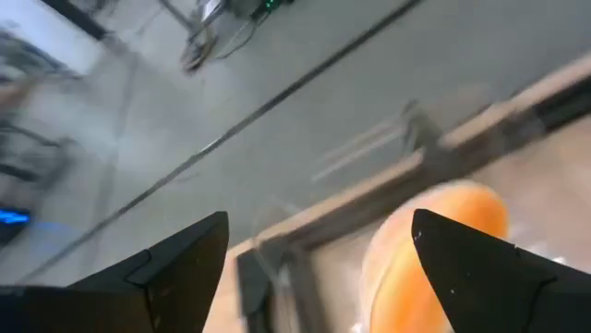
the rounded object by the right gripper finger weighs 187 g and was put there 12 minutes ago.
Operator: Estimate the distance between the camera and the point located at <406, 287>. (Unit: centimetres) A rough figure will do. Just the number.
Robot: 18
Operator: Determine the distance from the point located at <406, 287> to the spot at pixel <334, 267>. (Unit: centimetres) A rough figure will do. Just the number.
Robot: 10
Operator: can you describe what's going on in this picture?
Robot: it's a blurry, tilted view past two black gripper fingers, with a rounded orange and whitish object near the right one. behind that there's a dark strip along a tan edge, and beyond it a grey floor with a thin dark line running across it. some equipment and cables are vaguely visible at the top.
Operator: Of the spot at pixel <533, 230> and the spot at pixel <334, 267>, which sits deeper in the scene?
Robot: spot at pixel <334, 267>
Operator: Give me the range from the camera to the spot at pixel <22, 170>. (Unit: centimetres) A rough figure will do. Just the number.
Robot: 386
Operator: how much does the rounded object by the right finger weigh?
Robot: it weighs 187 g.
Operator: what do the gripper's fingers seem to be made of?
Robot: probably plastic
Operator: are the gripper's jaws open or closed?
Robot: open
